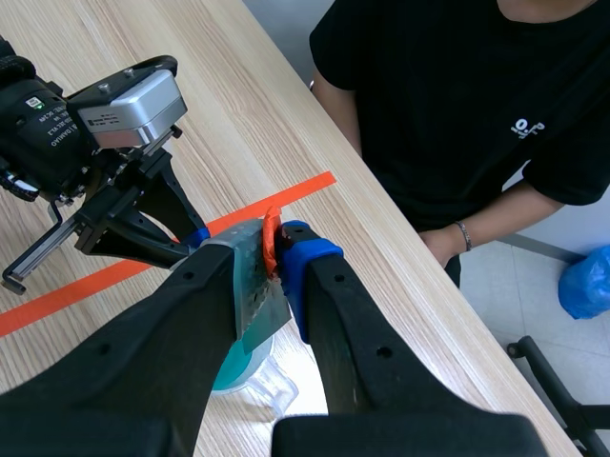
[request] What depth would a depth sensor at the camera report for point [244, 165]?
[reply] approx. 19.2 in
[request] Point [333, 49] — depth?
[reply] approx. 22.8 in
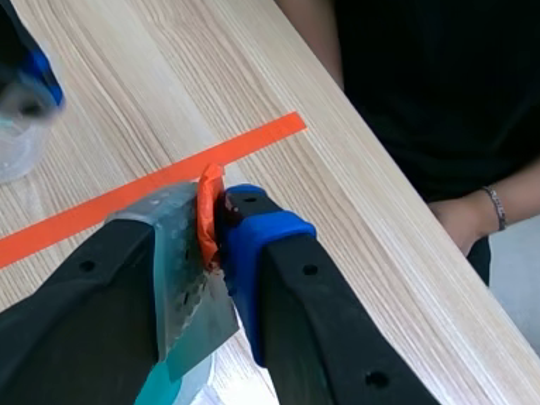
[request] What depth would a depth sensor at the camera report for point [66, 75]?
[reply] approx. 18.2 in
[request] Point [238, 274] — depth?
[reply] approx. 4.3 in
